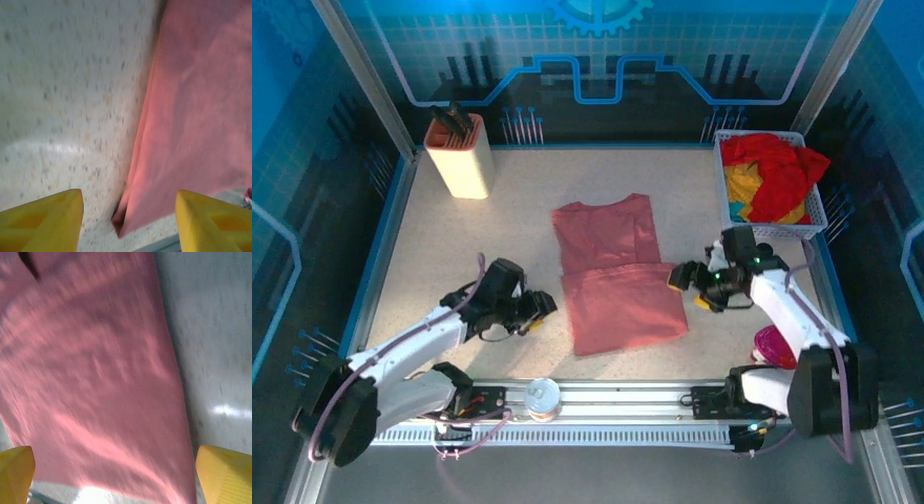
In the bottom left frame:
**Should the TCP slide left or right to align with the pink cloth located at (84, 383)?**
Left, as far as I can tell.

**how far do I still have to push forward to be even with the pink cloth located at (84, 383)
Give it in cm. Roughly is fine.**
Close to 9 cm.

